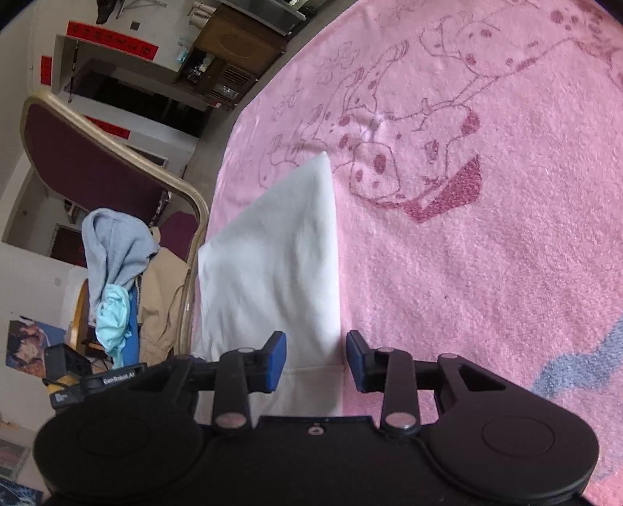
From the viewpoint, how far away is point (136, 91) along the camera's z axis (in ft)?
8.013

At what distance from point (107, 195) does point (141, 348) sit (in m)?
0.355

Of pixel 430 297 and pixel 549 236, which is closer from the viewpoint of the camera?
pixel 549 236

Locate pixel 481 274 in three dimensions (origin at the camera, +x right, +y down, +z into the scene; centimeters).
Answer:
(7.6, 0.2, 11.9)

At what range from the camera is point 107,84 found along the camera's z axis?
7.493 ft

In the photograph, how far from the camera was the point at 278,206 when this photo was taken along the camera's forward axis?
0.254 meters

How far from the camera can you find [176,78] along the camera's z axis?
1.833 m

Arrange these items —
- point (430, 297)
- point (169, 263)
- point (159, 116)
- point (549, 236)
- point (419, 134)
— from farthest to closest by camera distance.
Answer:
point (159, 116) > point (169, 263) > point (419, 134) > point (430, 297) > point (549, 236)

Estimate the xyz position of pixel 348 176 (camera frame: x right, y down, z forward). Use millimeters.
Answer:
(23, -70, 210)

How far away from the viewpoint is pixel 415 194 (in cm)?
15.9

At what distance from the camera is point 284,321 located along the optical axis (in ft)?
0.695

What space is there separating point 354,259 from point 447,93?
132 millimetres

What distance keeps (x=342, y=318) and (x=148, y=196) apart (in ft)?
1.597

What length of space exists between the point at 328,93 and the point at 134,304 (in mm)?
416

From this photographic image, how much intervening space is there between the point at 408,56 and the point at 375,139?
93 mm

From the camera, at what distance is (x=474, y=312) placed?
11.7 centimetres

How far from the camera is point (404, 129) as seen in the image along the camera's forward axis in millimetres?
177

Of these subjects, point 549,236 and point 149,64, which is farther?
point 149,64

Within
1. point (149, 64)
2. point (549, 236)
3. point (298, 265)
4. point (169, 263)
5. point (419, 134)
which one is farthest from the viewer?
point (149, 64)

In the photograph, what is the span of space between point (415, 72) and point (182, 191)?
434 mm

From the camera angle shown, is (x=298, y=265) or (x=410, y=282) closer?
(x=410, y=282)

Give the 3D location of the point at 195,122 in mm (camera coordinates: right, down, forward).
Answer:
(-1493, -1793, 2997)

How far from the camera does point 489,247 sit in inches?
4.66
